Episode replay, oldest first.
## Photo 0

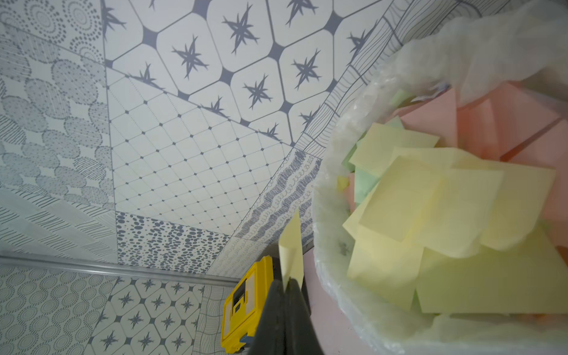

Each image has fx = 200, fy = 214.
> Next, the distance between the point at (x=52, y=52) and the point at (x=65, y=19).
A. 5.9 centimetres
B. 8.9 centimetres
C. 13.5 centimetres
A.
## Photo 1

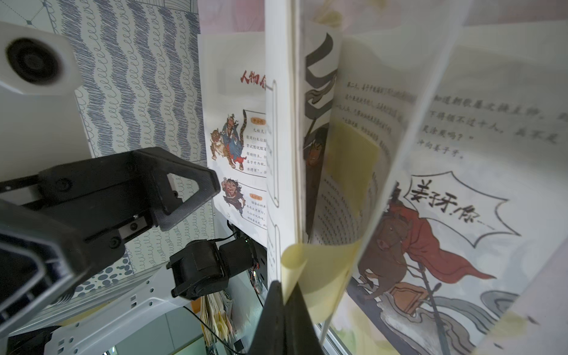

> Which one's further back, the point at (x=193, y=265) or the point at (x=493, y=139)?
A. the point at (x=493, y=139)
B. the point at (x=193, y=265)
B.
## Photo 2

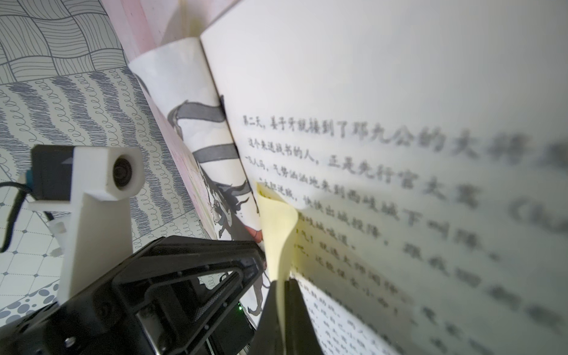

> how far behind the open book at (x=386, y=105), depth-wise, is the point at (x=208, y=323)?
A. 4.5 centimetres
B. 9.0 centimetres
B.
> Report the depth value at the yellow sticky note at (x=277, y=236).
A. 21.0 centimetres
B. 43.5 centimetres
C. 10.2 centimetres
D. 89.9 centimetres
C.
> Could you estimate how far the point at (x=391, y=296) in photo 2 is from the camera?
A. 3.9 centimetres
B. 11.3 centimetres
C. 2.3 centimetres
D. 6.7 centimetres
D.
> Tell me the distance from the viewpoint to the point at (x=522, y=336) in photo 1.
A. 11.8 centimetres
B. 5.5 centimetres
A.
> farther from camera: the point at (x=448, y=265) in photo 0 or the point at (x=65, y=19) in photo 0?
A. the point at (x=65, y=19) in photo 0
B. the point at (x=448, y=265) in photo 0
A.
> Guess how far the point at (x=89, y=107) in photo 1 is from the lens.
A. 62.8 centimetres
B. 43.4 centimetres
B.
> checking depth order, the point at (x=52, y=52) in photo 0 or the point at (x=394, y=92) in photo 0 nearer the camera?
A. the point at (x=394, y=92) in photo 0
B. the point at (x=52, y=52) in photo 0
A.
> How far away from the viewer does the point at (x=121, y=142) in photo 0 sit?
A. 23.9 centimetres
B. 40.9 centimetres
B.
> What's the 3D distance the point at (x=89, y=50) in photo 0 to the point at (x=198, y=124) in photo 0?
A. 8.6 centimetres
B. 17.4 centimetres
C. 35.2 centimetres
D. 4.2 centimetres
B.
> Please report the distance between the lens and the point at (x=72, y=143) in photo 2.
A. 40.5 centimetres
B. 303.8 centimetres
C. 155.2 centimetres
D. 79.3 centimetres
A.
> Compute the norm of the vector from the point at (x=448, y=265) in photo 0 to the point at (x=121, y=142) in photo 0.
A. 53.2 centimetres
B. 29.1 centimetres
A.
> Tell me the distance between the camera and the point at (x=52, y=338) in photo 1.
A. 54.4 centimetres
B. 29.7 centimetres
B.
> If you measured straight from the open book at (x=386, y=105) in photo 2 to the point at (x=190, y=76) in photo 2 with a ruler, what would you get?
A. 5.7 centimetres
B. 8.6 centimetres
B.
